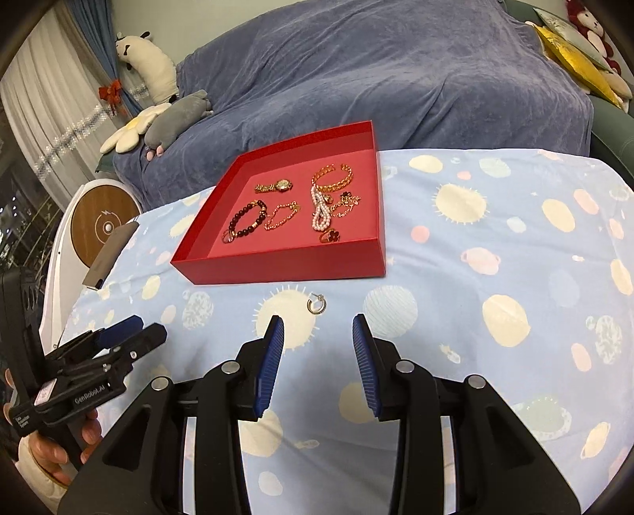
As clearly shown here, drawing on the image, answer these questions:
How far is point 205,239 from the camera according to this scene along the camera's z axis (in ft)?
1.04

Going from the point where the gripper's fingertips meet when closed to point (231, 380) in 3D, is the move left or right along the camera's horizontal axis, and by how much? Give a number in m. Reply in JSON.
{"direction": "left", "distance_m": 0.029}

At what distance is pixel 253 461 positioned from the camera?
0.14 meters

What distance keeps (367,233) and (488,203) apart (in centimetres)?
15.1

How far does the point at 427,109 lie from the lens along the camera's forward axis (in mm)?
580

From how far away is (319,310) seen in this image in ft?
0.70

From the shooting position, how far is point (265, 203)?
13.78 inches

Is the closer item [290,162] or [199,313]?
[199,313]

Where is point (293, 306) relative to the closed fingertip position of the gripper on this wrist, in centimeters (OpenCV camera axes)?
(-2.3, 0.9, 9.7)

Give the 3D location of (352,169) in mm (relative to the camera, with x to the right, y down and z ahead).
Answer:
(51, -125, 329)

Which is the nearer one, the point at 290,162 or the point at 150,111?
the point at 290,162

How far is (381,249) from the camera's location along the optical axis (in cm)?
18.4

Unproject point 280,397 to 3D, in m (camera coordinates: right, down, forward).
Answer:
(-0.029, 0.114, 0.174)

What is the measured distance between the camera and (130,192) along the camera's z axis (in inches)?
39.20

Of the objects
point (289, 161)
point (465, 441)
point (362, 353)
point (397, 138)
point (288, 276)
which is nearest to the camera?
point (465, 441)

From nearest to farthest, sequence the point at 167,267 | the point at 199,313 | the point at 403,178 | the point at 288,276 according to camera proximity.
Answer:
the point at 288,276
the point at 199,313
the point at 403,178
the point at 167,267

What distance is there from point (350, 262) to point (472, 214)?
0.15m

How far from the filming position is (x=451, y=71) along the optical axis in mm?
554

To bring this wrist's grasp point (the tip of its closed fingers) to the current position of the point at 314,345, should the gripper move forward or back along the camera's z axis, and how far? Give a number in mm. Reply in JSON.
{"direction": "forward", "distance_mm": 67}

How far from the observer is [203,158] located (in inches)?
33.96

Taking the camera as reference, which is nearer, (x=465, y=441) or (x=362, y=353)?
(x=465, y=441)

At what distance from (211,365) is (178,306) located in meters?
0.11

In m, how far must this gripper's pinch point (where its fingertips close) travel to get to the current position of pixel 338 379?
0.07

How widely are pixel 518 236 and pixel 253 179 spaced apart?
410 millimetres

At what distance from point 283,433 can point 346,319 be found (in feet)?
0.36

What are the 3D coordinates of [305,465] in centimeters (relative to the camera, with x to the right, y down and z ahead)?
(-0.9, 15.2, 13.1)

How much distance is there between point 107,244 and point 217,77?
3.883 ft
